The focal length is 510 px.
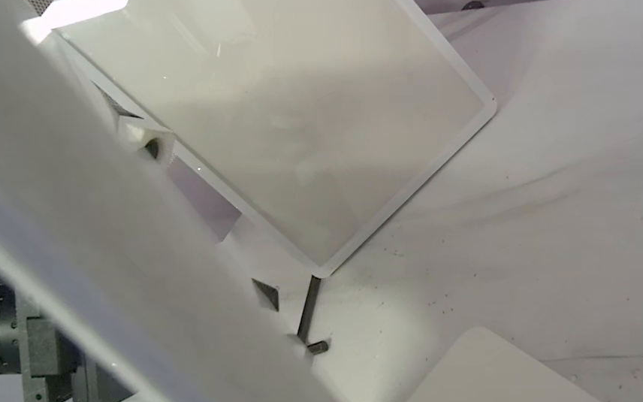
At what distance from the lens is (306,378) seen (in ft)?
0.216

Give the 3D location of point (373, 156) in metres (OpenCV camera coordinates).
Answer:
(0.050, -0.037, 0.447)

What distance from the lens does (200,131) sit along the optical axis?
45.4cm

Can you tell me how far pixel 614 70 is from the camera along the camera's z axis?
0.344m

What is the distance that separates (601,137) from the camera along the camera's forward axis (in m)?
0.323

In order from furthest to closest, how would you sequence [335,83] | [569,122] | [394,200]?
[394,200] → [335,83] → [569,122]

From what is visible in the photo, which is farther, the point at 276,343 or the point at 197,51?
the point at 197,51

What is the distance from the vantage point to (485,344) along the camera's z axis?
31.2 centimetres

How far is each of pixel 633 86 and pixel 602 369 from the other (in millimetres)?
188

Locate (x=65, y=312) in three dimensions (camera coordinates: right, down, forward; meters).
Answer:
(-0.021, 0.009, 0.047)

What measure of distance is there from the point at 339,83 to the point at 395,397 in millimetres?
236

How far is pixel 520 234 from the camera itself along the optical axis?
337mm

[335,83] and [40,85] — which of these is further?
[335,83]

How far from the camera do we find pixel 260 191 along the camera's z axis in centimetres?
47.1

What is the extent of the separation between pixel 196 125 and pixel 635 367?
36.6 centimetres

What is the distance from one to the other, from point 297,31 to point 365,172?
125 mm

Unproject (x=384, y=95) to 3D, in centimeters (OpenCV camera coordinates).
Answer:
(5.7, -8.4, 42.7)

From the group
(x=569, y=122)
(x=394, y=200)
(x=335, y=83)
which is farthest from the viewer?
(x=394, y=200)

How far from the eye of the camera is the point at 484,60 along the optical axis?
1.584 feet

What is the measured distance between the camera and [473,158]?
418mm

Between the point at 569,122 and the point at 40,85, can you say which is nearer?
the point at 40,85

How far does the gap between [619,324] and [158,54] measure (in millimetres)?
382

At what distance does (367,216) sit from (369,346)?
0.117 m
